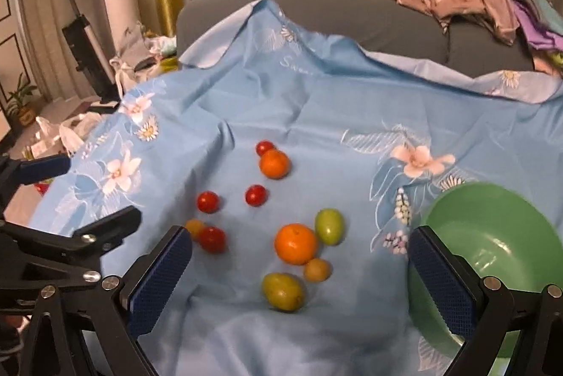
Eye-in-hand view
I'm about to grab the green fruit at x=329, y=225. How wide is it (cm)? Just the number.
3.4

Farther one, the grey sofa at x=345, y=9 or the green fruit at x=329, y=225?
grey sofa

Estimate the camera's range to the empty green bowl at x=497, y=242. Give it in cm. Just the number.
25.3

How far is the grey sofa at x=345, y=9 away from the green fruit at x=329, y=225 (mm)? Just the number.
528

